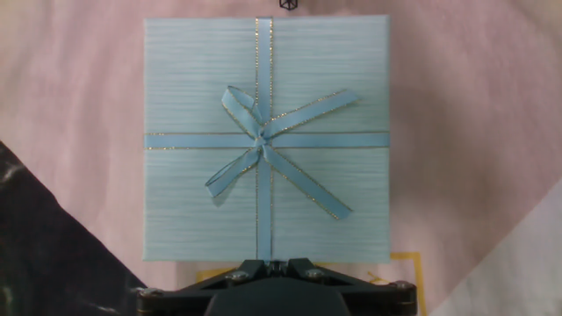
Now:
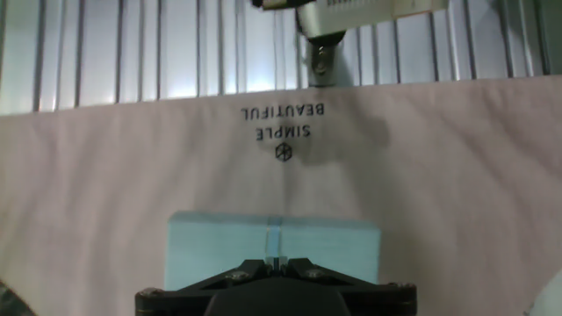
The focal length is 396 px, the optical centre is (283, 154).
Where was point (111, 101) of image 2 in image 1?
out of view
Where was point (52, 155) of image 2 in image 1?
[48, 12]
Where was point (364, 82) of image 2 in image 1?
out of view
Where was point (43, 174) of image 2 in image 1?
[38, 30]
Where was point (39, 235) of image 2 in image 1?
[31, 89]
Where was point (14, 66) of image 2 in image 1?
out of view
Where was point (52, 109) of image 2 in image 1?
out of view
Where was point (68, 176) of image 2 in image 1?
[63, 32]
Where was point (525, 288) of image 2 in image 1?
out of view
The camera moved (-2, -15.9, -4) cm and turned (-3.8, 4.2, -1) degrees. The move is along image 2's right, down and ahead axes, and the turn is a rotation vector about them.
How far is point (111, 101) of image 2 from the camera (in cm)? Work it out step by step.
Match in image 1: out of view, so can't triangulate
Depth ≈ 39.5 cm
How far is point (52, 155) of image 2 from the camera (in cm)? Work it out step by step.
Match in image 1: (48, 12)
Lens distortion: small
Without the rotation = (48, 12) rotated by (3.8, -4.2, 1) degrees = (2, -31)
Parallax in y = -31 - 155 = -186 px
Pixels from centre = -31 - 154 = -185 px
Depth = (focal length * move down - pixels from centre * move ahead) / parallax = (396 * (-15.9) - (-185) * (-4)) / (-186) = (-6296.4 - 740) / (-186) = -7036.4 / (-186) = 37.8 cm
